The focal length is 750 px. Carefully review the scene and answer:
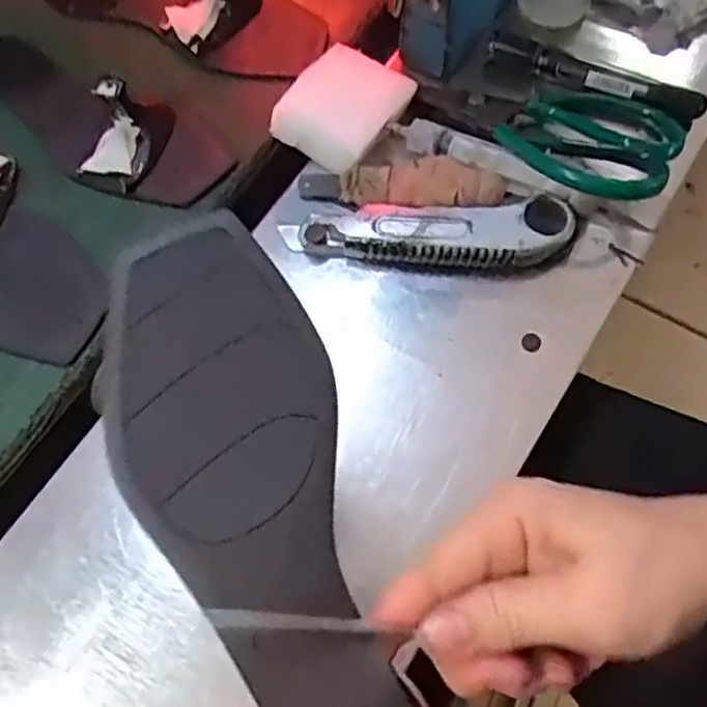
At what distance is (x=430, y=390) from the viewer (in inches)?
15.79

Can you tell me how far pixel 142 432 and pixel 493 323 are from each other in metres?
0.225

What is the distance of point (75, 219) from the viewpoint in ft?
1.555

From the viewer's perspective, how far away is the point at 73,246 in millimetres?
465

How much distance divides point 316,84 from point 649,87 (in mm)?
205

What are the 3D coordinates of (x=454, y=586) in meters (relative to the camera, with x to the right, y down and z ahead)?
(0.035, 0.081, 0.263)

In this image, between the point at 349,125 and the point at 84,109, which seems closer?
the point at 349,125

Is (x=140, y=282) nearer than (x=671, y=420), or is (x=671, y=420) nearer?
(x=140, y=282)

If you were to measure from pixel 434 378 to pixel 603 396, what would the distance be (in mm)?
154

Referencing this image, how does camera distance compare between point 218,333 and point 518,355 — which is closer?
point 218,333

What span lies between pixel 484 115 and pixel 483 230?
9.4 cm

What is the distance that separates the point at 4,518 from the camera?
0.401 m

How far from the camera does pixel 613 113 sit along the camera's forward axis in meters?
0.467

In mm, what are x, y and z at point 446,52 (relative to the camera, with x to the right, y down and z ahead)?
(59, -192, 482)

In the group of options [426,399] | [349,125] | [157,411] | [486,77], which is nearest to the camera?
[157,411]

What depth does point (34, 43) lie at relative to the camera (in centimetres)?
54.9

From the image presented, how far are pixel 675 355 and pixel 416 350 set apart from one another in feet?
3.356

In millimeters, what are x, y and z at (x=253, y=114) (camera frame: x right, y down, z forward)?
(-67, -159, 504)

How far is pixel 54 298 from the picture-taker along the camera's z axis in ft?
1.468

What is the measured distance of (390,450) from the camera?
15.07 inches

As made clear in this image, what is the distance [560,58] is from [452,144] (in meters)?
0.102

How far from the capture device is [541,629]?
0.252 metres

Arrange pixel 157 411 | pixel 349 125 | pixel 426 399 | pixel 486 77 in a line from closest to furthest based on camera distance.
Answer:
pixel 157 411 < pixel 426 399 < pixel 349 125 < pixel 486 77
